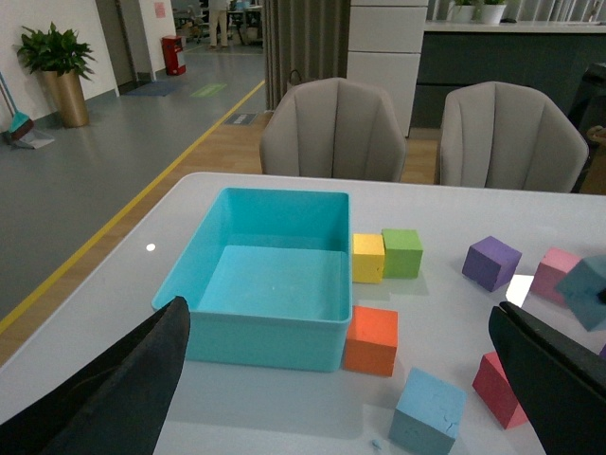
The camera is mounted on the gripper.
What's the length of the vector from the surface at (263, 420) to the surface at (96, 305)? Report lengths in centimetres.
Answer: 33.9 centimetres
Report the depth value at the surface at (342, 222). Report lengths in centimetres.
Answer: 69.1 centimetres
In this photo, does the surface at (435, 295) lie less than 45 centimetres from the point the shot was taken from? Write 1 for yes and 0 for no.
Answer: 0
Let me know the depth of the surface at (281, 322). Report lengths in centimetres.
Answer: 41.8 centimetres
